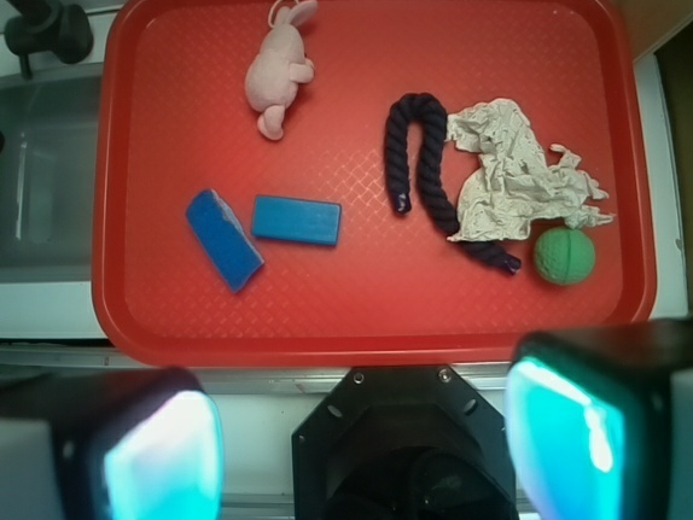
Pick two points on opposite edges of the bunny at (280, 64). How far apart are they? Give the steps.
Actual size ≈ 4.3 cm
Opposite edges: (256, 56), (313, 77)
Size in the image = sqrt((313 - 256)^2 + (77 - 56)^2) = 61 px
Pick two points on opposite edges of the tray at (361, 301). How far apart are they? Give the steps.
Actual size ≈ 40.9 cm
Opposite edges: (96, 173), (643, 159)
Size in the image = sqrt((643 - 96)^2 + (173 - 159)^2) = 547 px
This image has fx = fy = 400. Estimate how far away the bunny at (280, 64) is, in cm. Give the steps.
Depth = focal length * actual size / size in the image = 400 * 4.3 / 61 = 28.2 cm
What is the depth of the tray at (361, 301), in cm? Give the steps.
Depth = focal length * actual size / size in the image = 400 * 40.9 / 547 = 29.9 cm
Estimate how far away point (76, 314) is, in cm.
28.8
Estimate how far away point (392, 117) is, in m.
0.288
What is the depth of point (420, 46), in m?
0.309
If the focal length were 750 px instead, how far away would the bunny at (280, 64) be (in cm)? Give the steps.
Depth = focal length * actual size / size in the image = 750 * 4.3 / 61 = 52.9 cm
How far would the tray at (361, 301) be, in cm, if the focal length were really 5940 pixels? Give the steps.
Depth = focal length * actual size / size in the image = 5940 * 40.9 / 547 = 444.1 cm
